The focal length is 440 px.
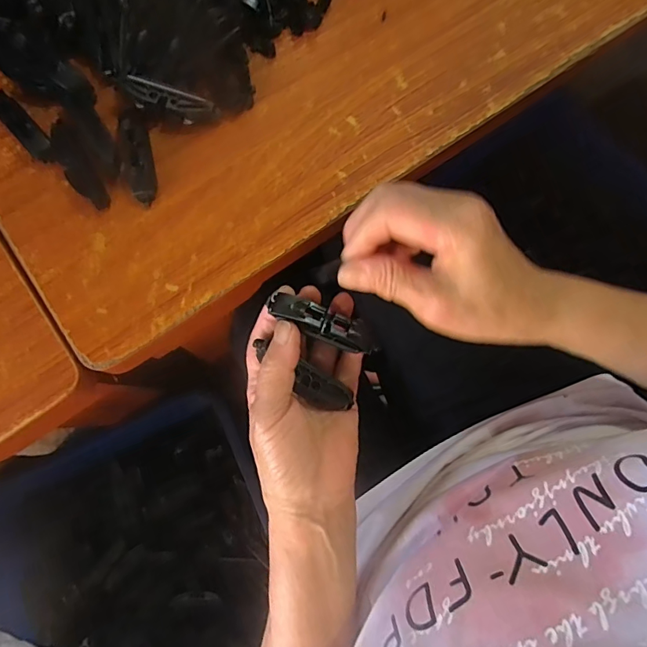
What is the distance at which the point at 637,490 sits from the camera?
0.221m

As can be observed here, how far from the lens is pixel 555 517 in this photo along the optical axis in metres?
0.241

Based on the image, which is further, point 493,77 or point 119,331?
point 493,77

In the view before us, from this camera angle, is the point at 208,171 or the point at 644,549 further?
the point at 208,171

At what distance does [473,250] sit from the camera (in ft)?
0.750

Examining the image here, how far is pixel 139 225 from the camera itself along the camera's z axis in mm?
342

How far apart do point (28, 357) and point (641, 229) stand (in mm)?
806

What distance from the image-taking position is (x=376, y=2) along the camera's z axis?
0.387 meters

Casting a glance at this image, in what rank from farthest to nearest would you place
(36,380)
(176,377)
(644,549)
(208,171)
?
1. (176,377)
2. (208,171)
3. (36,380)
4. (644,549)

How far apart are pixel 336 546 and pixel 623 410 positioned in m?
0.247

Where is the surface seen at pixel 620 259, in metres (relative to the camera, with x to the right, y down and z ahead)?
(0.475, -0.103, 0.712)

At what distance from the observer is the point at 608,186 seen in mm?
673

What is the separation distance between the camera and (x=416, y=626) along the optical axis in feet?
0.755

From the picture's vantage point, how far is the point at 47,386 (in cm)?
31.5

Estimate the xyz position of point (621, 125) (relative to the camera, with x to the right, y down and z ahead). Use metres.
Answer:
(0.426, -0.283, 0.635)

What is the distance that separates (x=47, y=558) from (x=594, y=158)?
3.252 feet

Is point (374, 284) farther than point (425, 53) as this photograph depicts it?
No

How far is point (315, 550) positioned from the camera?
286 mm

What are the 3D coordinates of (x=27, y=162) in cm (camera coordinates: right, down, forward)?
(-23.6, -12.8, 35.4)

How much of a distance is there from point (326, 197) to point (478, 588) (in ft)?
0.900

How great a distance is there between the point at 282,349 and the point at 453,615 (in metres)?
0.170

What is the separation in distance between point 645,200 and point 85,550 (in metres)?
0.984

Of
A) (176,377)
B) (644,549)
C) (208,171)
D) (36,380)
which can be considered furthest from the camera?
(176,377)
